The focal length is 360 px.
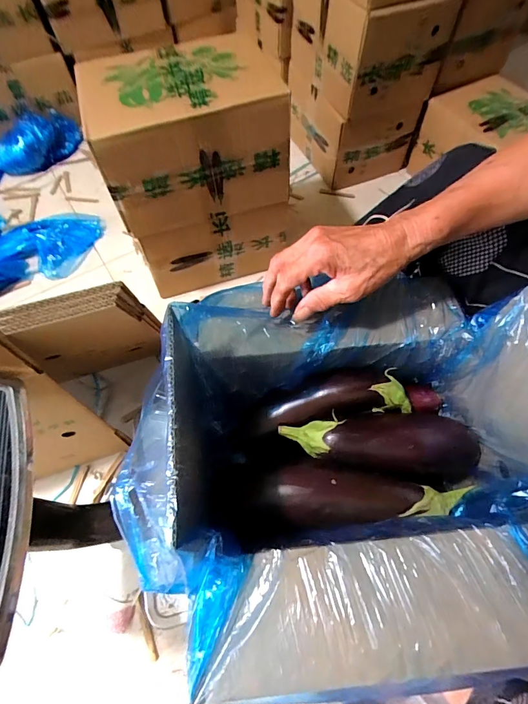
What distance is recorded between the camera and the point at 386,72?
0.697 m

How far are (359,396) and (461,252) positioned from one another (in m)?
0.191

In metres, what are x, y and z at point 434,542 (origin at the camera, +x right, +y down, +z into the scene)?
(0.134, 0.149, 0.281)

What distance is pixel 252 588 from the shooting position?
27.2 cm

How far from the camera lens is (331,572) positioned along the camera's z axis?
27.2 cm

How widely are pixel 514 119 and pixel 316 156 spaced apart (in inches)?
16.88

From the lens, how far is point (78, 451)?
21.88 inches

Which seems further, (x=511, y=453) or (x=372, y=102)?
(x=372, y=102)

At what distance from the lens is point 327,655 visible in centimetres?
24.5

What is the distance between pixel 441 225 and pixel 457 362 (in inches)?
6.00

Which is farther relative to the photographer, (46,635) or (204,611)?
(46,635)

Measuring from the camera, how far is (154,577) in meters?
0.255

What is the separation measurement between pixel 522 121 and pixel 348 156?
0.359 meters

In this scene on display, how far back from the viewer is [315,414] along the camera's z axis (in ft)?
1.310

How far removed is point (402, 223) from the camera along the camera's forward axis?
0.315 m

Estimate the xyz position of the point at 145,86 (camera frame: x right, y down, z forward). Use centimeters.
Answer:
(-17.1, -38.4, 51.8)

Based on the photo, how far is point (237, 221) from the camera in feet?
2.196

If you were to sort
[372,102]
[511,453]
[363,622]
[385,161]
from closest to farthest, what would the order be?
[363,622], [511,453], [372,102], [385,161]

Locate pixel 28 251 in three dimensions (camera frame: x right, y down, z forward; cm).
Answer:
(-52.9, -22.5, 80.4)

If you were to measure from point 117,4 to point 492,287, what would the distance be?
1.092 meters

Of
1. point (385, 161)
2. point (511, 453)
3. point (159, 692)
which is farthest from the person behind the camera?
point (385, 161)

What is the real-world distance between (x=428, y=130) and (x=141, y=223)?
70.9 cm

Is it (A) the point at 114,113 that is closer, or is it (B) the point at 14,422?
(B) the point at 14,422
